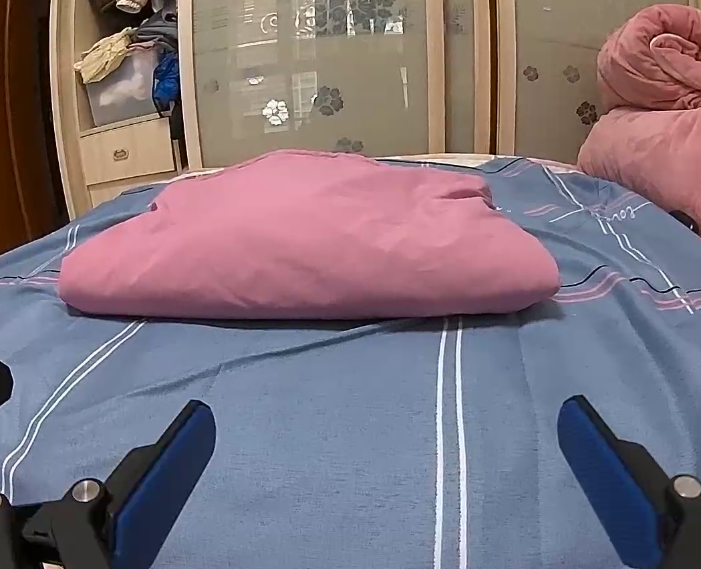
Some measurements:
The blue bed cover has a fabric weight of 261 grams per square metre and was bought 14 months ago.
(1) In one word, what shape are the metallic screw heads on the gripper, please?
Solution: Round
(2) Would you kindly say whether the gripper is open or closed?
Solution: It is open.
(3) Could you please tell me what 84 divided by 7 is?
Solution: It is 12.
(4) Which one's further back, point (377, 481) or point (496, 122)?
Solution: point (496, 122)
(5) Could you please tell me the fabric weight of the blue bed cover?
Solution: The blue bed cover has a fabric weight of 261 grams per square metre.
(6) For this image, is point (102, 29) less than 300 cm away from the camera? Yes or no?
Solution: yes
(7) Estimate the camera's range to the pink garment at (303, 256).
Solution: roughly 34.8 cm
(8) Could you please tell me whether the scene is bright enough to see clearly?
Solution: Yes, the scene is evenly lit and bright enough to see clearly.
